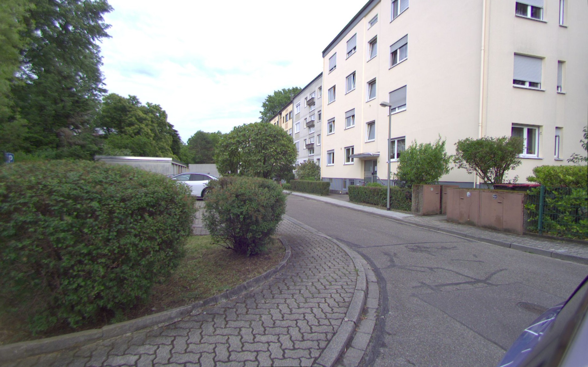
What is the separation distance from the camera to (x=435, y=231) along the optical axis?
845cm

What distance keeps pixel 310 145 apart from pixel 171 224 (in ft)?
97.3

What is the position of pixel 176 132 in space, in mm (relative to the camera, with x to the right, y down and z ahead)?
(-22845, -9152, 61350)

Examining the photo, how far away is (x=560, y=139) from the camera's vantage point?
1326 centimetres

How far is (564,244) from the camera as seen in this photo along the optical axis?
6.61m

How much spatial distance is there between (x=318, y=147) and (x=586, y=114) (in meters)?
24.7

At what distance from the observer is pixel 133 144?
4043cm

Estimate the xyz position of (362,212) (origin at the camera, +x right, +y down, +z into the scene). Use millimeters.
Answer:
(3098, 1337, 13057)

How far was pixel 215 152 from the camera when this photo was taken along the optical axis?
688cm

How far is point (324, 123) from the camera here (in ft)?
95.6

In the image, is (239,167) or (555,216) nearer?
(239,167)

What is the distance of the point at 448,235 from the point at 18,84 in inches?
431

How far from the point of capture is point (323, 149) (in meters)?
29.1

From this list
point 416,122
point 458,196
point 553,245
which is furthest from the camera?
point 416,122

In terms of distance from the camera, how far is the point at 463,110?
13212 millimetres

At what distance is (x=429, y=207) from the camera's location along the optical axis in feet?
37.4

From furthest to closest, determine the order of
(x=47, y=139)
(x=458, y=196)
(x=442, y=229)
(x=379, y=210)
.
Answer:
(x=47, y=139), (x=379, y=210), (x=458, y=196), (x=442, y=229)

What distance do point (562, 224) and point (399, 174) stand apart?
593 cm

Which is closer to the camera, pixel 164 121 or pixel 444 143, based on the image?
pixel 444 143

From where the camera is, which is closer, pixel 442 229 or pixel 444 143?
pixel 442 229

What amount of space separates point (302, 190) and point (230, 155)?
19097 millimetres

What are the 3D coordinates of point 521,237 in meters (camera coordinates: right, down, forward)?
(5.56, 1.34, 7.32)

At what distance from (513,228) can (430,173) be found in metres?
4.70
